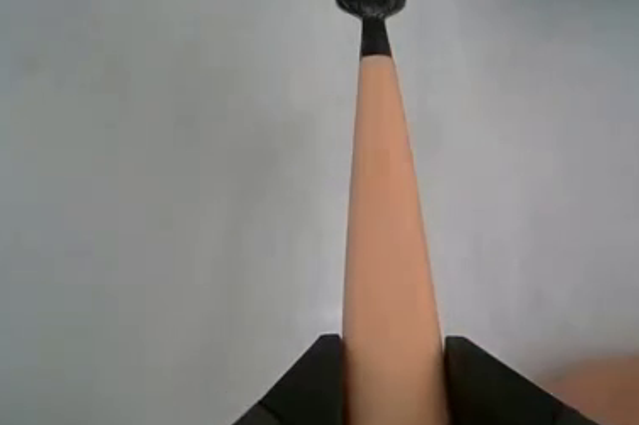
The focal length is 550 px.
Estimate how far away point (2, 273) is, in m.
0.267
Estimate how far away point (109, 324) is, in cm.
27.1
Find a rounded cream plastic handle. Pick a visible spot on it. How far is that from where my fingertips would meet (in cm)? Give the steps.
Where the fingertips would meet: pixel (395, 360), depth ≈ 10.9 cm
Rounded cream plastic handle: pixel (397, 408), depth ≈ 9.6 cm
Ahead = object depth - fingertip depth = 9.6 - 10.9 = -1.3 cm
Right of the fingertips ≈ -0.1 cm
Down from the fingertips ≈ 0.6 cm
Straight-line distance = √(ahead² + right² + down²) = √((-1.3)² + (-0.1)² + 0.6²) = 1.4 cm
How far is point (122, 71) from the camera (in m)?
0.295
